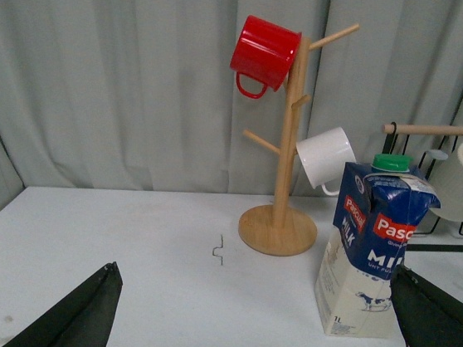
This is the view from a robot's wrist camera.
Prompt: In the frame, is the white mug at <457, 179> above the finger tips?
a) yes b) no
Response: a

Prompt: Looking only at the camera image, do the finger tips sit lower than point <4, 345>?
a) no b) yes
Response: a

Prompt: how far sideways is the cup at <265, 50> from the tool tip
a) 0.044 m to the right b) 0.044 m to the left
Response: a

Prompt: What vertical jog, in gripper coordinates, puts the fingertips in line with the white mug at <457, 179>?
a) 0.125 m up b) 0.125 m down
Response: b

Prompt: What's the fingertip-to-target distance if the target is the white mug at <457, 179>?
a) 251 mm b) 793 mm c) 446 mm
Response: c

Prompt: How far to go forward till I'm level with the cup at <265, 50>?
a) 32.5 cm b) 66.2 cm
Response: a

